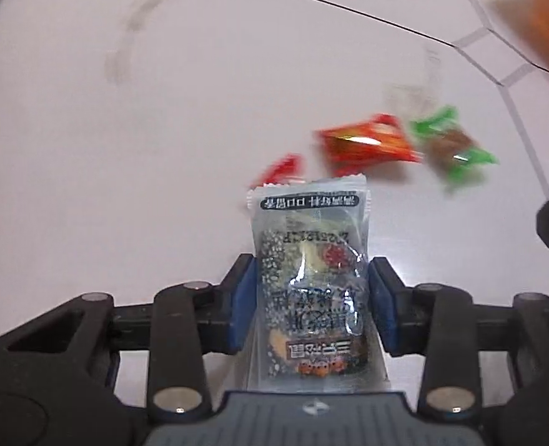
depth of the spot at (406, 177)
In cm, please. I'd estimate 24.6 cm.
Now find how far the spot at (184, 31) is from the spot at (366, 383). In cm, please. The distance is about 25.4 cm.
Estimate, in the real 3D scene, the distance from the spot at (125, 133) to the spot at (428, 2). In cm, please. About 24.6 cm apart.
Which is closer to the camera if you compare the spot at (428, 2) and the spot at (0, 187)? The spot at (0, 187), I think.
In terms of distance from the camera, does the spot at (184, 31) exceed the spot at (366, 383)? Yes.
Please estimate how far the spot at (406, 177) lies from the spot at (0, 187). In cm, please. About 23.3 cm.
